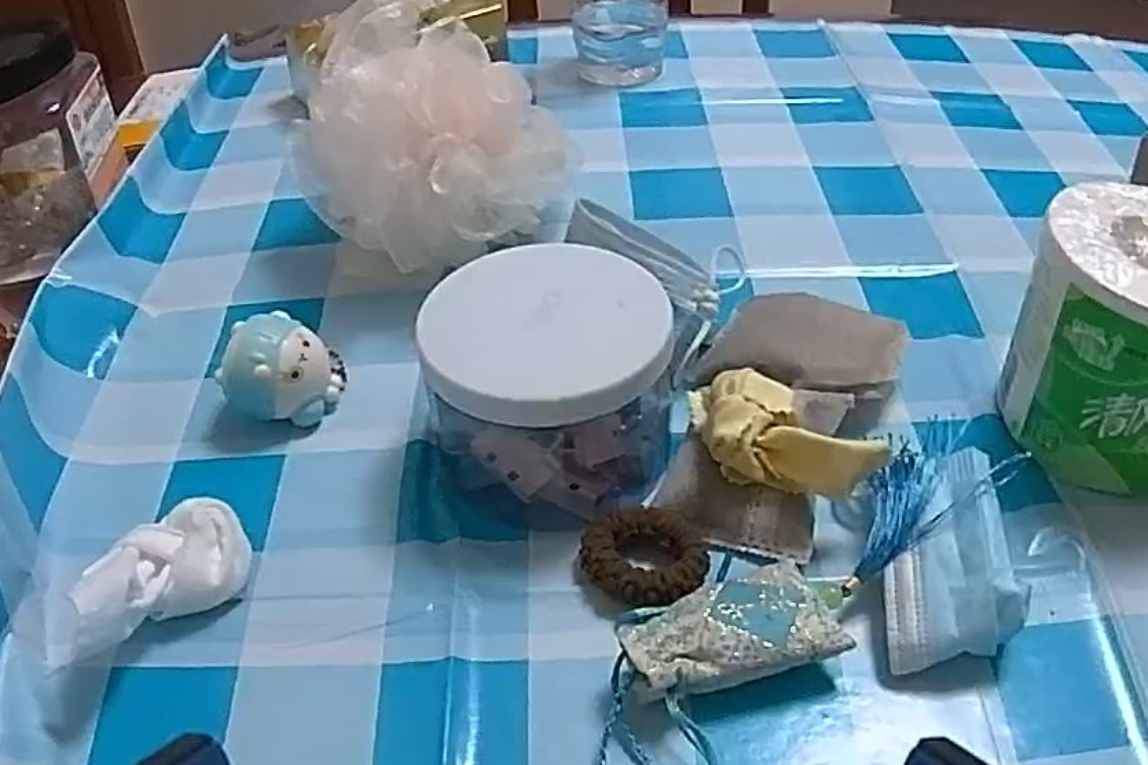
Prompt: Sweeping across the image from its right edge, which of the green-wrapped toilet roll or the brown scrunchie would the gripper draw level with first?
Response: The green-wrapped toilet roll.

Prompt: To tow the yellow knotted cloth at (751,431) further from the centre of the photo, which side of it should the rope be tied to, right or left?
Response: Right.

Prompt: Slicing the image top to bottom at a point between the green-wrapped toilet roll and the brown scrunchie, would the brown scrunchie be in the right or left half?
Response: Left.

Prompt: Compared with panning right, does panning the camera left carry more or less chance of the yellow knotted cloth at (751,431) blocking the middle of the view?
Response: Less.

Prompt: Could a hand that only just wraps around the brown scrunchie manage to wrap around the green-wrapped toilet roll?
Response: No.

